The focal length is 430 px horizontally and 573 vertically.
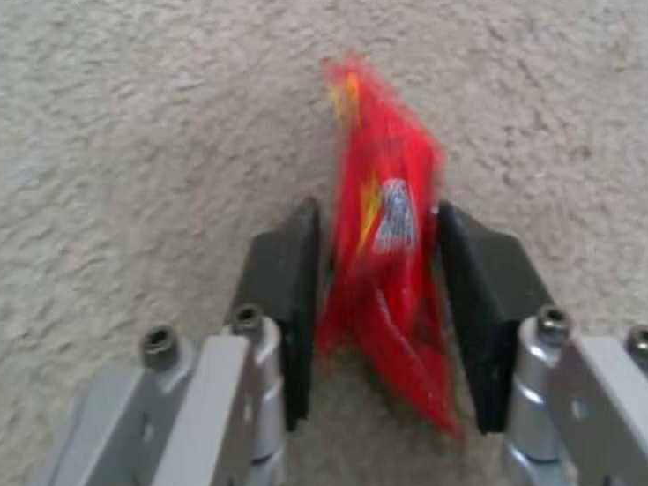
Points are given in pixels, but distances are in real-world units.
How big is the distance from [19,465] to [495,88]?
6.99 inches

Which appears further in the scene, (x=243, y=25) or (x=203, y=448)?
(x=243, y=25)

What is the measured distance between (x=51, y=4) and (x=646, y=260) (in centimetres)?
22.5

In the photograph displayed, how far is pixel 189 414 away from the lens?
2.66 inches

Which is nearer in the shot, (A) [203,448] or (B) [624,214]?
(A) [203,448]

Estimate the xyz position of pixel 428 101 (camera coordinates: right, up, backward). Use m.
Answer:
(0.038, 0.039, -0.156)

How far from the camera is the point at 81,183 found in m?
0.143

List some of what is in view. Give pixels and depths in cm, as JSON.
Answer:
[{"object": "red wrapper", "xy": [384, 229], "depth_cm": 11.6}]

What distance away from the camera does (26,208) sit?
0.459ft

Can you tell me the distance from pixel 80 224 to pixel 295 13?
9.4 centimetres

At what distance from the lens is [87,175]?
0.144 m

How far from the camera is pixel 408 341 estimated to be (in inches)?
4.55

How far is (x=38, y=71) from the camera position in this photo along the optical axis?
0.500ft

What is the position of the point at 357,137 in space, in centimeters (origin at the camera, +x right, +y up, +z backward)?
(1.0, 2.3, -12.3)

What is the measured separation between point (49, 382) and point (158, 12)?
10.2cm

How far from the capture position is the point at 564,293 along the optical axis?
0.456 ft

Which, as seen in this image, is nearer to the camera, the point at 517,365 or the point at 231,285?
the point at 517,365

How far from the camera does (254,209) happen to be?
14.3 cm
